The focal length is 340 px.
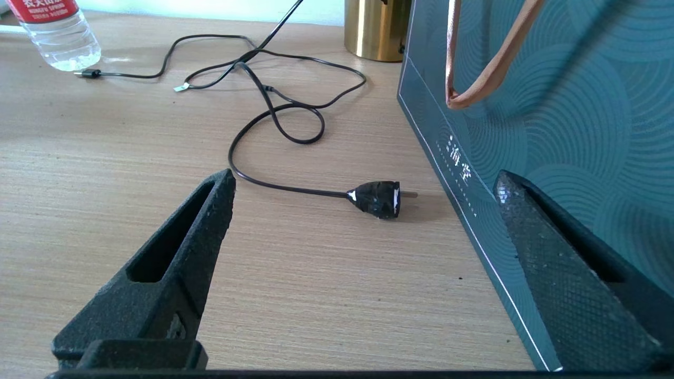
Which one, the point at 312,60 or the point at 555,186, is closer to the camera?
the point at 555,186

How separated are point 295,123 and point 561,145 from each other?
0.879 feet

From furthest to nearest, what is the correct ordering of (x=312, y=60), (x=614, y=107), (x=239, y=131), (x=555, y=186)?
(x=312, y=60)
(x=239, y=131)
(x=555, y=186)
(x=614, y=107)

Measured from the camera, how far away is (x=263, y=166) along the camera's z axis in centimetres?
33.2

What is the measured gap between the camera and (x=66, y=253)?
0.871 feet

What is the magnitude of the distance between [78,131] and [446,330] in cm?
41.8

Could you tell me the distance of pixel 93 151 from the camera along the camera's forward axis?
0.347 m

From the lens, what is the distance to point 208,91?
0.421 meters

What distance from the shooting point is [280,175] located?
1.064 feet

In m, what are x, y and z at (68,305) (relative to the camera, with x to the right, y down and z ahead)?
(-0.189, 0.081, 0.235)

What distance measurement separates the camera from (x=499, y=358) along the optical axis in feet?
0.694

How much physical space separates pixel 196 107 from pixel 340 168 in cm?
19.8

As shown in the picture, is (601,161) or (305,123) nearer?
(601,161)

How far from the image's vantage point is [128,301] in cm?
6.7

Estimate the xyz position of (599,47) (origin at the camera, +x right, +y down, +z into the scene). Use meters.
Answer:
(0.112, -0.061, 0.144)

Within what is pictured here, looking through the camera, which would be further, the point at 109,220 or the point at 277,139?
the point at 277,139

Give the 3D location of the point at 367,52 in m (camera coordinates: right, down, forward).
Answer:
(0.040, -0.193, 0.475)

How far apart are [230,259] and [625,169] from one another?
0.803 feet

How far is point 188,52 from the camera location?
0.493 meters

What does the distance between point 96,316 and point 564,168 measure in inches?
7.66

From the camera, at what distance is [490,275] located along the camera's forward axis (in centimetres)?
24.7

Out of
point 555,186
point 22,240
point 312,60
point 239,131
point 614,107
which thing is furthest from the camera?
point 312,60

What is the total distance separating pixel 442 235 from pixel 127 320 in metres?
0.247
